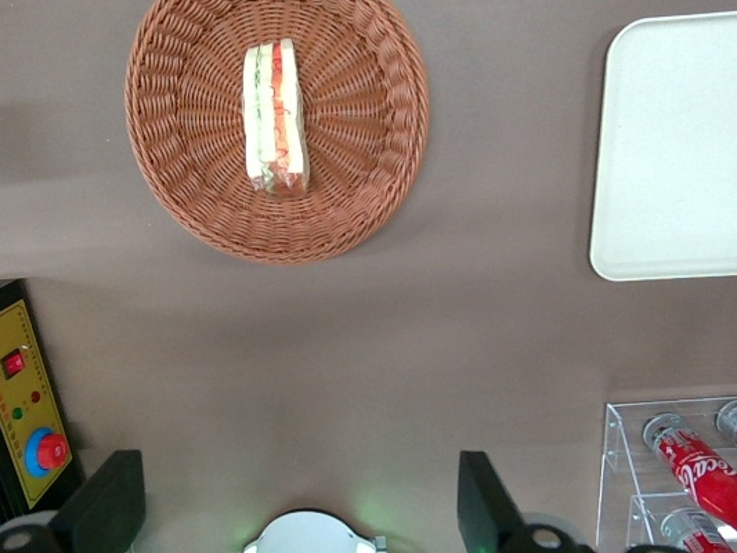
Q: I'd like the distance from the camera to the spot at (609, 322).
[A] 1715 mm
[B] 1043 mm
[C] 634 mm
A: C
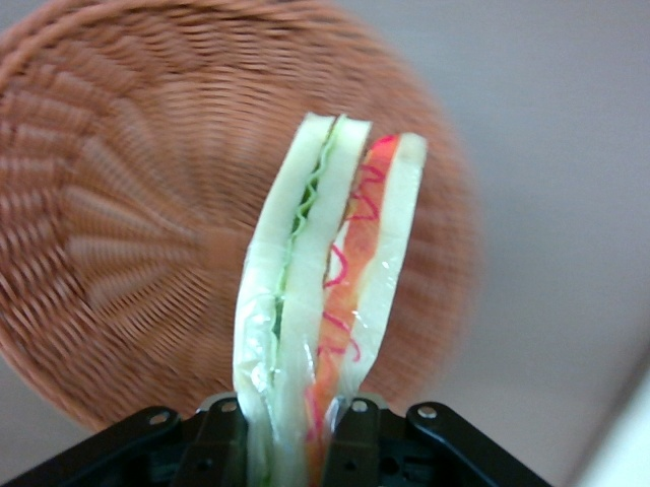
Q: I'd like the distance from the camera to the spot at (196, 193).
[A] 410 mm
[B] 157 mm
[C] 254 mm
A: C
